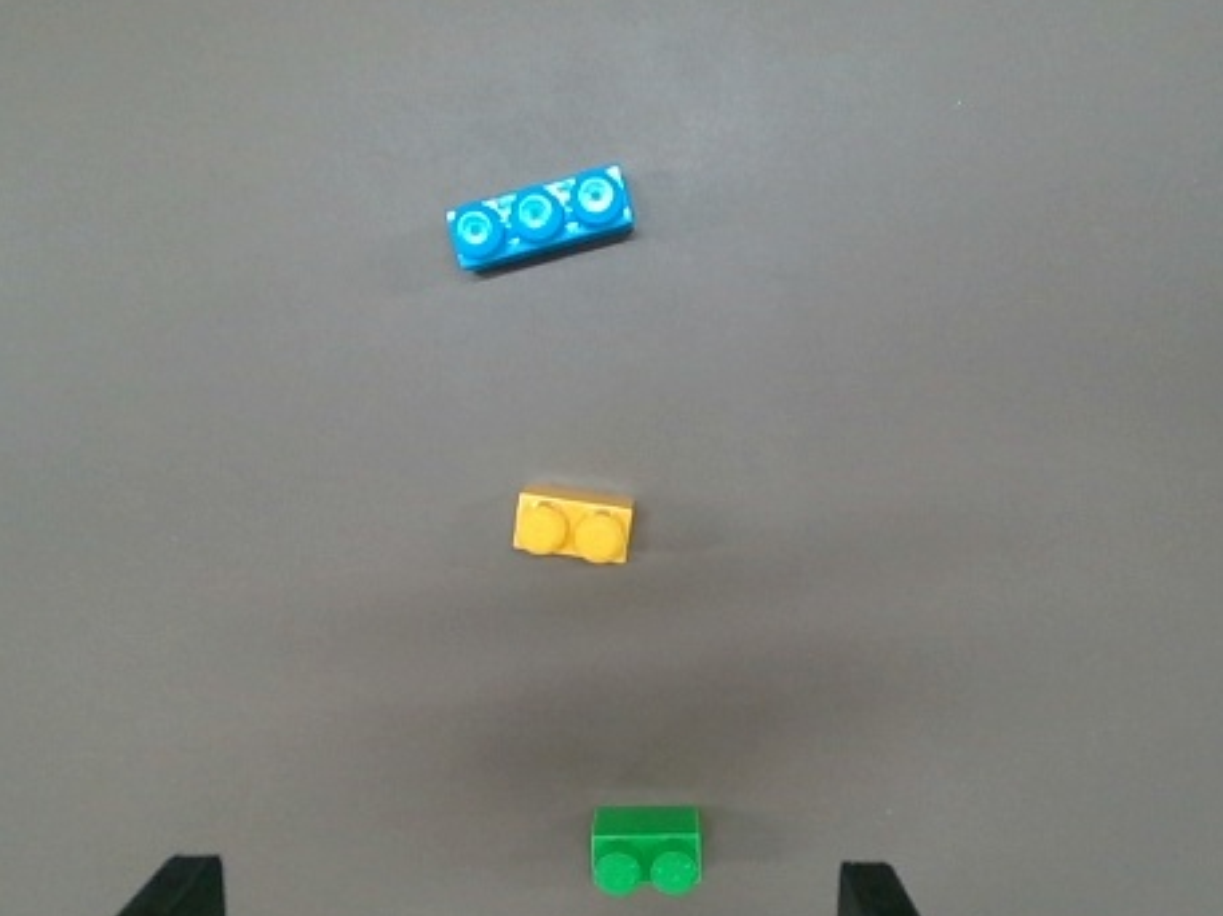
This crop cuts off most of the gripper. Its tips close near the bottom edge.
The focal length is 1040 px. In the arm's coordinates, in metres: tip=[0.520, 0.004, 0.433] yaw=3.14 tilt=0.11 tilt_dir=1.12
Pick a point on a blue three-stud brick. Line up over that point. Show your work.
Blue three-stud brick: at (536, 226)
Spot straight below the gripper: (620, 456)
Gap right in the picture ≈ -0.040 m
Gap up in the picture ≈ 0.126 m
Picture right, in the arm's axes = (cos(yaw), sin(yaw)) = (cos(3.14), sin(3.14)) = (-1.000, 0.002)
Picture up, in the arm's axes = (-sin(yaw), cos(yaw)) = (-0.002, -1.000)
Move = gap right · picture right + gap up · picture up = -0.040 · (-1.000, 0.002) + 0.126 · (-0.002, -1.000) = (0.040, -0.126) m
New position = tip + move = (0.520, 0.004) + (0.040, -0.126) = (0.560, -0.122) m
Length of the move = √(0.040² + (-0.126)²) = 0.132 m
Lined up before moving (within 0.02 m)? 0.132 ≥ 0.02, so no
